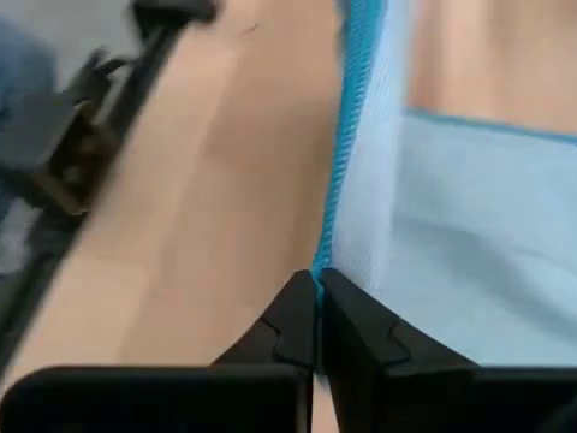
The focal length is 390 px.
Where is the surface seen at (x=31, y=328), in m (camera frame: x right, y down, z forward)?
(-0.120, 0.052, 0.176)

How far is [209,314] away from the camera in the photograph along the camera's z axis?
188 millimetres

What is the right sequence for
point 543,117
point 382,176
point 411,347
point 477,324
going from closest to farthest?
point 411,347, point 382,176, point 477,324, point 543,117

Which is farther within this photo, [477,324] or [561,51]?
[561,51]

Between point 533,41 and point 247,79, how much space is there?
221 millimetres

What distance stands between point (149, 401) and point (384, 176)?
3.76 inches

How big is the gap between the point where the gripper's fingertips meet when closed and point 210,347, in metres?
0.09

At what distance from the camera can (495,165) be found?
245 millimetres

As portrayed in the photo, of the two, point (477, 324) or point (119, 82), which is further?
point (119, 82)

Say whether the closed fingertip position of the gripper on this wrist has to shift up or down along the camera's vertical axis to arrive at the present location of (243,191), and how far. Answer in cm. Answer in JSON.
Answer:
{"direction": "up", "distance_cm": 3.3}

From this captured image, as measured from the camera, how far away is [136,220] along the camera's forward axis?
8.03 inches

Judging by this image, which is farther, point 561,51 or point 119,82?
point 561,51

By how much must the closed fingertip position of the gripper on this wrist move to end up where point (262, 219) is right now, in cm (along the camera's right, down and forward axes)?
(-2.1, -1.7, 10.2)

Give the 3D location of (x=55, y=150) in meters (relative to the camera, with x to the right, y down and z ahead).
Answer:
(-0.100, -0.028, 0.163)

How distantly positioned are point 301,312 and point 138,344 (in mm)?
130

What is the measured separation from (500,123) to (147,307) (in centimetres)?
24.5

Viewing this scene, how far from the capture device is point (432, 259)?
0.21m

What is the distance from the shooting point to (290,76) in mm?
258

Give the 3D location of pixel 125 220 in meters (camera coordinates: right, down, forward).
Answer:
(-0.087, 0.002, 0.203)

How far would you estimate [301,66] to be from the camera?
10.34 inches

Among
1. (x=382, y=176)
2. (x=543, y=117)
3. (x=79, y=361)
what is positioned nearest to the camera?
(x=382, y=176)

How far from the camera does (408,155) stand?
241mm

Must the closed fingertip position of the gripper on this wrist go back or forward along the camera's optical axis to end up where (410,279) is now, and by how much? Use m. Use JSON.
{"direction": "forward", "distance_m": 0.097}

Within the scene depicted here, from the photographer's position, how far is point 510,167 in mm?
245

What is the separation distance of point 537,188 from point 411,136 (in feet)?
0.27

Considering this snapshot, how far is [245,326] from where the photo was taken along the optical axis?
0.19 m

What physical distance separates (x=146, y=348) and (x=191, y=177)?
0.09m
